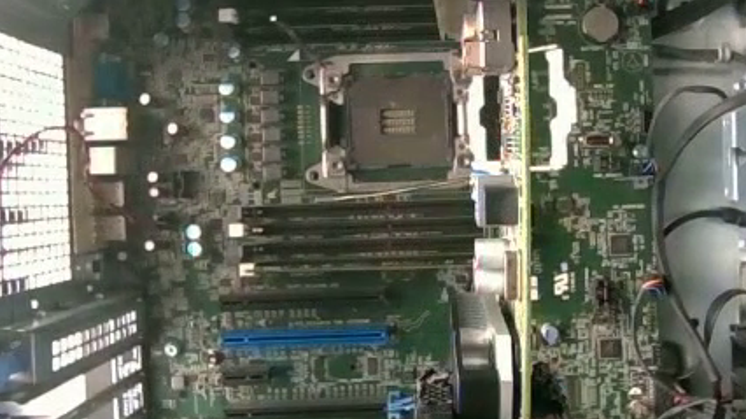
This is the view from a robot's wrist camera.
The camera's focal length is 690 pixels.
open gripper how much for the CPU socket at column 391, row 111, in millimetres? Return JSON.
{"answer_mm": 80}
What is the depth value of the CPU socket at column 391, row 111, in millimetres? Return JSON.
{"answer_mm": 381}
